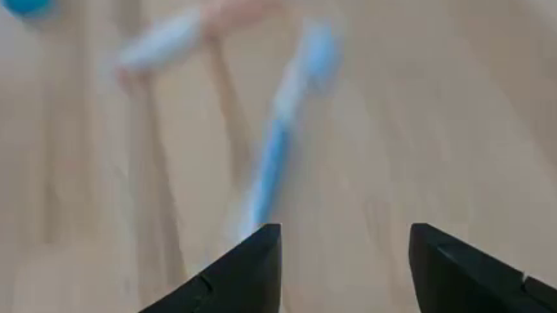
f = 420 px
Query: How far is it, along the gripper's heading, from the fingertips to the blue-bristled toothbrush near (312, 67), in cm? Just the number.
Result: 15.8
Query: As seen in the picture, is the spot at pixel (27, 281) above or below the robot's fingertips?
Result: Below
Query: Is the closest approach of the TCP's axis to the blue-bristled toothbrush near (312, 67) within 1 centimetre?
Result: No
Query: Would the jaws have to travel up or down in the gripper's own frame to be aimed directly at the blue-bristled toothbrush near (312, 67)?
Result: up
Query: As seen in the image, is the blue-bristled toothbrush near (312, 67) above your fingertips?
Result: Yes
